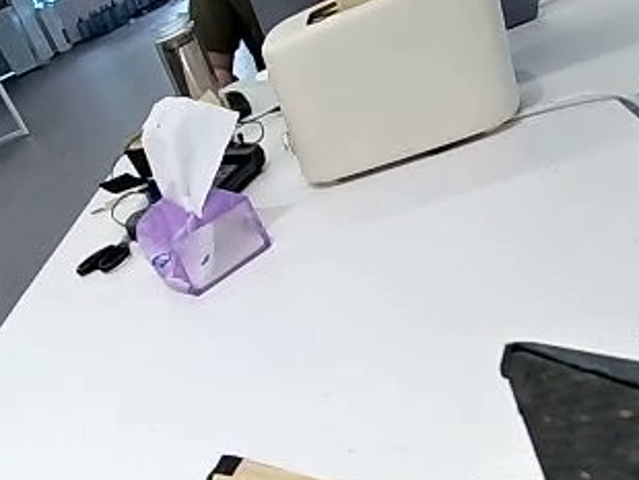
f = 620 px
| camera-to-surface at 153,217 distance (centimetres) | 70.5 |
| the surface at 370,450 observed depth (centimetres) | 39.5 |
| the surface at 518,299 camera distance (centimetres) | 48.3 |
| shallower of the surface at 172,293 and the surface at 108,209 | surface at 172,293 |
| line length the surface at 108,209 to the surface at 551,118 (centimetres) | 74.0 |
